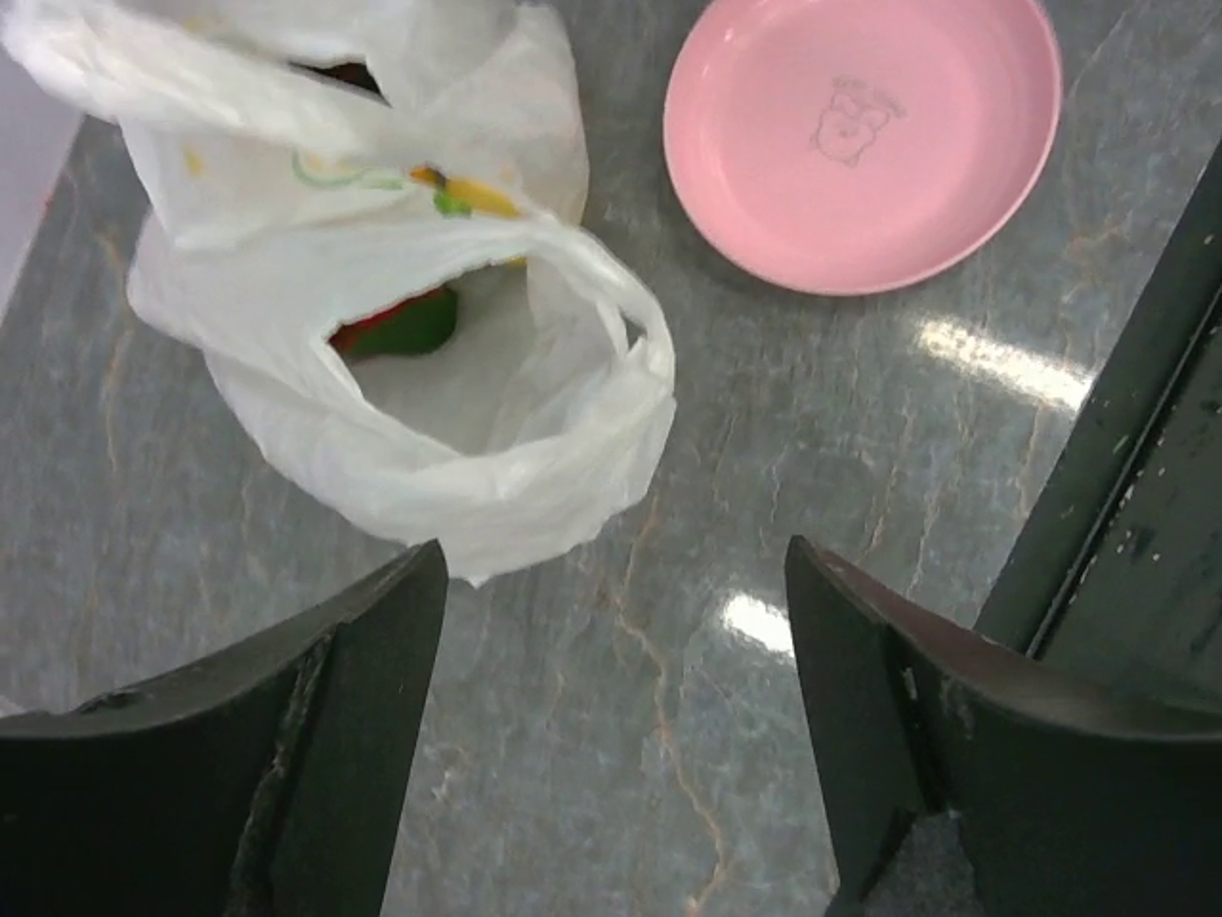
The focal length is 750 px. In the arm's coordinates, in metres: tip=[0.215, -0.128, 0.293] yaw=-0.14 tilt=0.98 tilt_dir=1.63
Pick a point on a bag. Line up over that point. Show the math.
Bag: pixel (520, 447)
Spot straight below the gripper: (763, 528)
Offset right in the image: about -0.042 m
Offset up in the image: about 0.026 m
Image right, in the arm's axes = (cos(yaw), sin(yaw)) = (cos(-0.14), sin(-0.14)) = (0.990, -0.140)
Image up, in the arm's axes = (-sin(yaw), cos(yaw)) = (0.140, 0.990)
Move = offset right * image right + offset up * image up = -0.042 * (0.990, -0.140) + 0.026 * (0.140, 0.990) = (-0.038, 0.032) m
New position = tip + move = (0.215, -0.128) + (-0.038, 0.032) = (0.177, -0.096) m
Distance to move = sqrt((-0.038)^2 + 0.032^2) = 0.050 m
Lined up before the move (within 0.02 m)? 0.050 >= 0.02, so no
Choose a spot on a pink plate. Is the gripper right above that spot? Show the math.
Pink plate: pixel (854, 142)
Spot straight below the gripper: (763, 528)
Offset right in the image: about 0.055 m
Offset up in the image: about 0.212 m
Image right, in the arm's axes = (cos(yaw), sin(yaw)) = (cos(-0.14), sin(-0.14)) = (0.990, -0.140)
Image up, in the arm's axes = (-sin(yaw), cos(yaw)) = (0.140, 0.990)
Move = offset right * image right + offset up * image up = 0.055 * (0.990, -0.140) + 0.212 * (0.140, 0.990) = (0.084, 0.202) m
New position = tip + move = (0.215, -0.128) + (0.084, 0.202) = (0.299, 0.074) m
Distance to move = sqrt(0.084^2 + 0.202^2) = 0.219 m
Lined up (within 0.02 m)? 0.219 >= 0.02, so no
